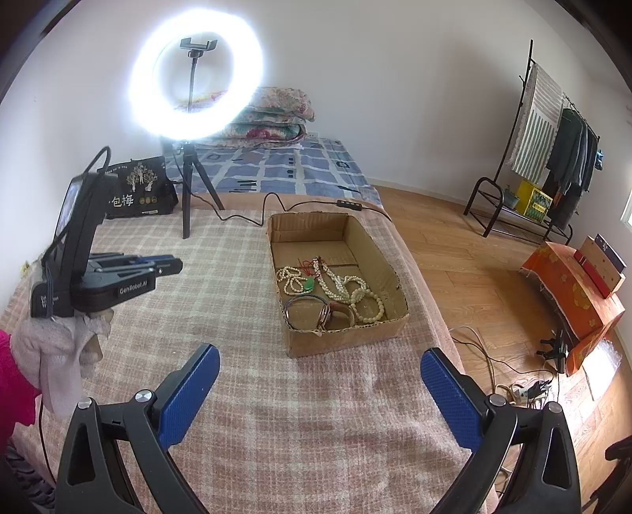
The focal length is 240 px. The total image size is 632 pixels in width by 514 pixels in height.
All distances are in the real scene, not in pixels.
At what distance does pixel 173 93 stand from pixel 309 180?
1022mm

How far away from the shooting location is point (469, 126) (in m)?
1.358

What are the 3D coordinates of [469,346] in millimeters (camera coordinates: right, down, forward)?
(556, 263, 740)

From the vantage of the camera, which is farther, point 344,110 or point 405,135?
point 405,135

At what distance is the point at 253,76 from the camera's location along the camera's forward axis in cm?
30.2

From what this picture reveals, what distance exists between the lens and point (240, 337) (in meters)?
0.308

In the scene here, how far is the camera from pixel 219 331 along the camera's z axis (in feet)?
1.010

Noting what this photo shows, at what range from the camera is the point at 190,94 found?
1.036ft

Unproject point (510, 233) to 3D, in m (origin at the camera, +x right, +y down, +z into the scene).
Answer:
(1.671, -0.361, 1.606)

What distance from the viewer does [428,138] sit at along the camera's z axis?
1.473 m

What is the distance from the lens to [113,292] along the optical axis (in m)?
0.129

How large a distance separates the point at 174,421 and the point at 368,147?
1812mm

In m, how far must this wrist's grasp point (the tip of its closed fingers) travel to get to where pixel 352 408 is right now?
0.180

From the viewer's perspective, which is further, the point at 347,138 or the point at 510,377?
the point at 347,138

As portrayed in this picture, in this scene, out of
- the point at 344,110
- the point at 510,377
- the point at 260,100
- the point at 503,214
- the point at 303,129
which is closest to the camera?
the point at 510,377

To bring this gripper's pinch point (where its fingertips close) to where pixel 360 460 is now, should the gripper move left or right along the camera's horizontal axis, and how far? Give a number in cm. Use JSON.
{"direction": "right", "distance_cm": 4.5}

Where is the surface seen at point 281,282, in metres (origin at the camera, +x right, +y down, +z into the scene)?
(-0.058, 0.013, 0.390)

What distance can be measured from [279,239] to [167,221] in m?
0.290

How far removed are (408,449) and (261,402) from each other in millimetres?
183

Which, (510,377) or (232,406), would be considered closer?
(232,406)

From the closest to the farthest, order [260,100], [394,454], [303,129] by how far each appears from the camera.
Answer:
[394,454] < [260,100] < [303,129]

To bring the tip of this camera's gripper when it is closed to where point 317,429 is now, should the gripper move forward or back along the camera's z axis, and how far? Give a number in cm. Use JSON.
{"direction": "forward", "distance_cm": 10.2}

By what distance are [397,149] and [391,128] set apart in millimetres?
170

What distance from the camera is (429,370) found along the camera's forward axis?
9.7 centimetres

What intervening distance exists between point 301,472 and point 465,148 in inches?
84.54

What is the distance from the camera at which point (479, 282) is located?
103.1cm

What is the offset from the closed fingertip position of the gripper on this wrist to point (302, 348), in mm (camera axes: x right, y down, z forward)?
(-19, 52, 157)
